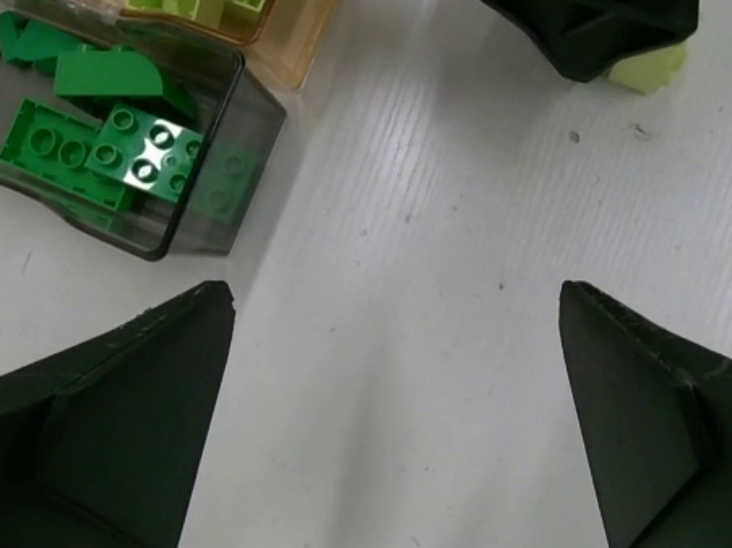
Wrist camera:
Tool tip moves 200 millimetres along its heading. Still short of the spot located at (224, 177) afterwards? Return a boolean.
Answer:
False
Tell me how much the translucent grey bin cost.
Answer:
Can't tell from the photo.
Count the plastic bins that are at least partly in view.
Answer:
Two bins.
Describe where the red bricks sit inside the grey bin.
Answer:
The bricks inside the grey bin are green, not red, and they sit at the upper left of the photo.
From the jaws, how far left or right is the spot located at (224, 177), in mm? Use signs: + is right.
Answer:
-67
